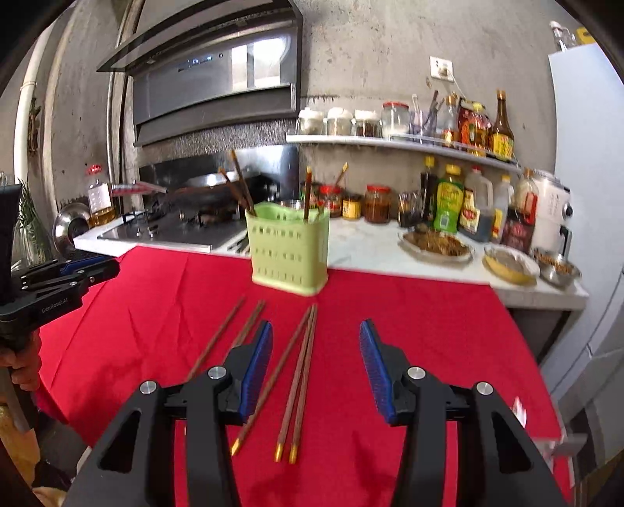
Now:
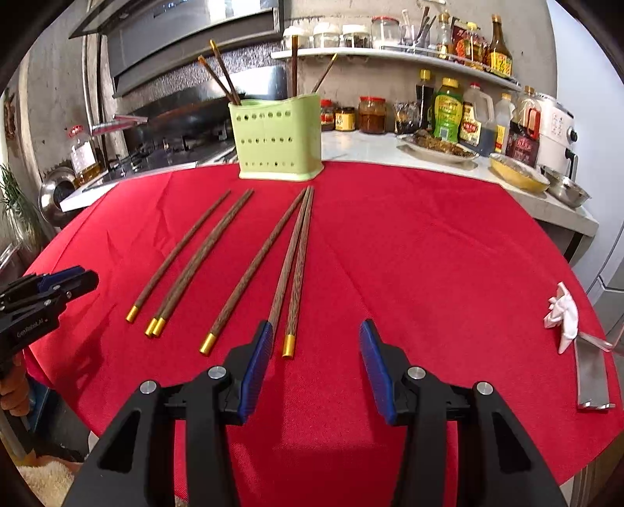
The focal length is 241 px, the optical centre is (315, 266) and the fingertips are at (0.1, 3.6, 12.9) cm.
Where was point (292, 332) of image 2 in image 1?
[297, 447]
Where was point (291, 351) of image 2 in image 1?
[296, 460]
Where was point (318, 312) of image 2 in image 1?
[316, 432]
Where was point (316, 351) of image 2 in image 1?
[317, 458]
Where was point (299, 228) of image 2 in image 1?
[303, 358]
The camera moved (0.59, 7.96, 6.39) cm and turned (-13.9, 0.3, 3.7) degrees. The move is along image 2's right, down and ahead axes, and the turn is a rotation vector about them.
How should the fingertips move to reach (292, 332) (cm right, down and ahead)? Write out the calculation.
Same point in image 1: (297, 447)
Lens distortion: too large to triangulate
Depth: about 15.4 cm
Right of the camera = (x - centre x) * depth / focal length = (292 - 315) * 15.4 / 241 = -1.5 cm
Down from the camera = (y - centre y) * depth / focal length = (332 - 266) * 15.4 / 241 = 4.2 cm
From the fingertips = (right, down, depth) - fingertips = (-1.5, 4.2, 15.4) - (0.1, 3.6, 12.9) = (-1.6, 0.6, 2.5) cm
Between the fingers? no
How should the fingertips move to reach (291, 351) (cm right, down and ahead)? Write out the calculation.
Same point in image 1: (296, 460)
Lens distortion: too large to triangulate
Depth: about 14.3 cm
Right of the camera: about -1.4 cm
Down from the camera: about 5.3 cm
From the fingertips = (right, down, depth) - fingertips = (-1.4, 5.3, 14.3) - (0.1, 3.6, 12.9) = (-1.5, 1.7, 1.4) cm
Between the fingers? no
